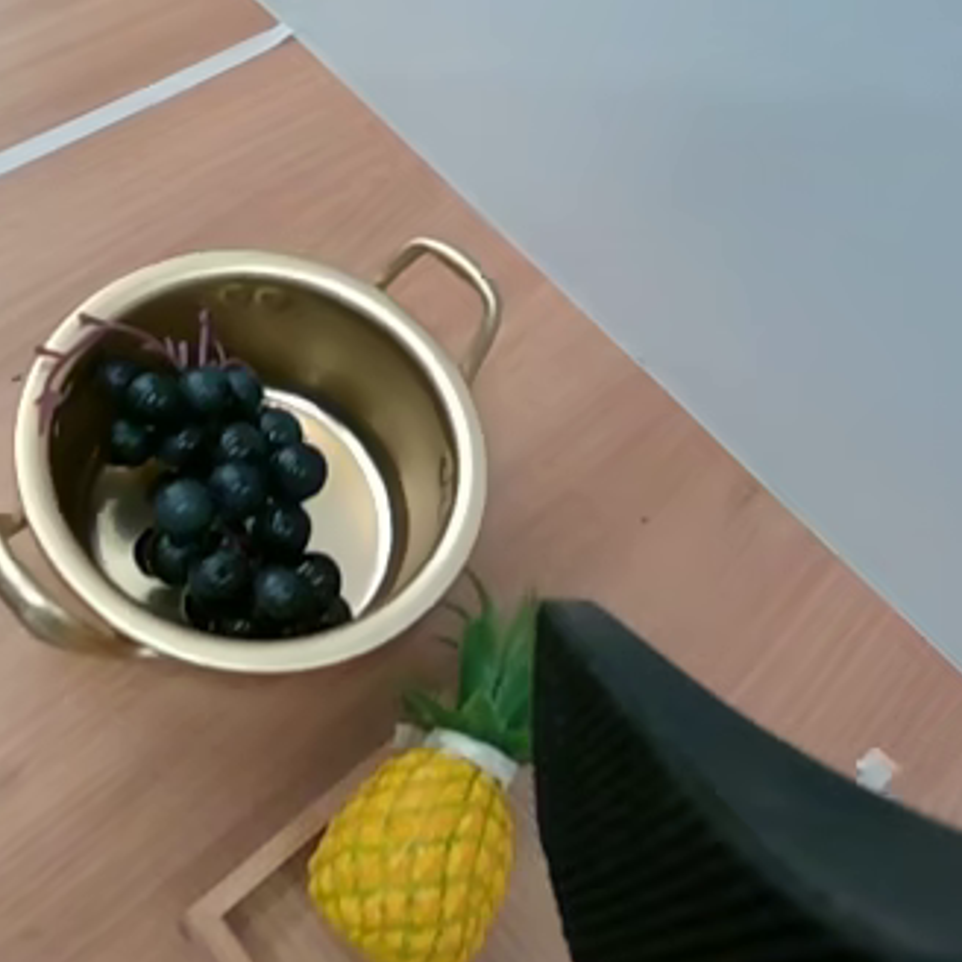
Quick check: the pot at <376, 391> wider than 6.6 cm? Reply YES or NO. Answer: YES.
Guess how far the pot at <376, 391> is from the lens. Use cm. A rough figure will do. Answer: Roughly 46 cm.
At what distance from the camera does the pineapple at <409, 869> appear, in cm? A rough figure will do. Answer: Approximately 33 cm.
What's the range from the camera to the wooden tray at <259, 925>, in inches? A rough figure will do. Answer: That's 15 in.
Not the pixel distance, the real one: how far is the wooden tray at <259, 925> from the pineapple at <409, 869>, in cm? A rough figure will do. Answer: Estimated: 7 cm.
